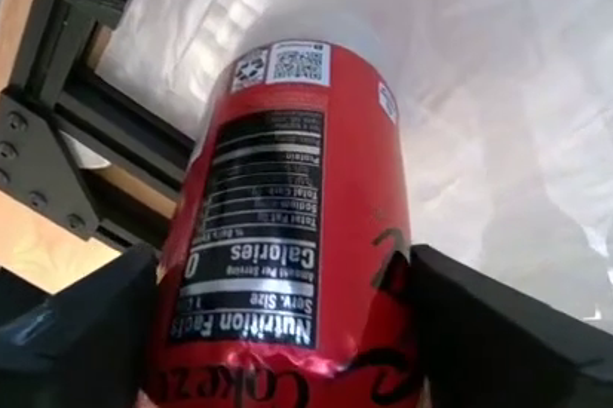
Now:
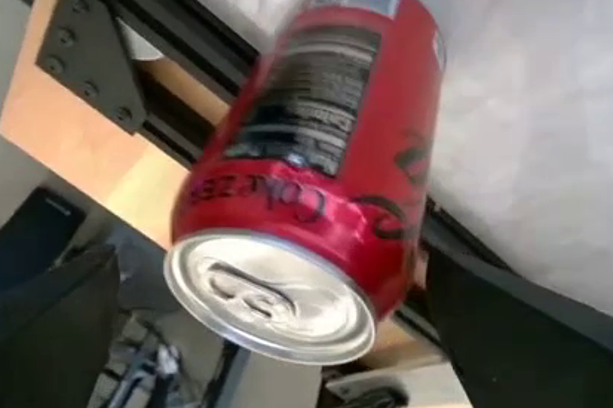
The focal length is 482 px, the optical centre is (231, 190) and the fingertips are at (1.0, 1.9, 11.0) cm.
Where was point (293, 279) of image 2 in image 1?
out of view
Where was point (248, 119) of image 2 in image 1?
[190, 272]
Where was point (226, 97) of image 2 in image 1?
[174, 196]
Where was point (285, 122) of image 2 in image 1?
[234, 274]
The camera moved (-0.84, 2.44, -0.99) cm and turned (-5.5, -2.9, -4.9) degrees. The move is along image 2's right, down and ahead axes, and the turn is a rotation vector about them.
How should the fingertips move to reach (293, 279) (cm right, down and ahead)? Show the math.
In image 1: out of view, so can't triangulate
Depth ≈ 10.5 cm
Right of the camera = (x - centre x) × depth / focal length = (293 - 231) × 10.5 / 482 = 1.4 cm
Down from the camera = (y - centre y) × depth / focal length = (279 - 190) × 10.5 / 482 = 1.9 cm
Offset = (right, down, depth) - fingertips = (1.4, 1.9, 10.5) - (1.0, 1.9, 11.0) = (0.4, 0.0, -0.5) cm
Would closing now pinch that exact spot? yes
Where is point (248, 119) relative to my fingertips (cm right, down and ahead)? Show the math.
In image 1: (190, 272)
Lens distortion: small
With the camera's turn undone = (190, 272) rotated by (5.5, 2.9, 4.9) degrees = (210, 222)
Disparity in y = 222 - 119 = 103 px
Pixels from centre = 222 - 190 = 32 px
Depth = (focal length × move down - pixels from centre × move ahead) / disparity = (482 × 2.44 - 32 × (-0.99)) / 103 = (1176.08 - (-31.68)) / 103 = 1207.76 / 103 = 11.7 cm
Right of the camera = (x - centre x) × depth / focal length = (248 - 231) × 11.7 / 482 = 0.4 cm
Down from the camera = (y - centre y) × depth / focal length = (119 - 190) × 11.7 / 482 = -1.7 cm
Offset = (right, down, depth) - fingertips = (0.4, -1.7, 11.7) - (1.0, 1.9, 11.0) = (-0.6, -3.6, 0.7) cm
Would closing now pinch that exact spot? no
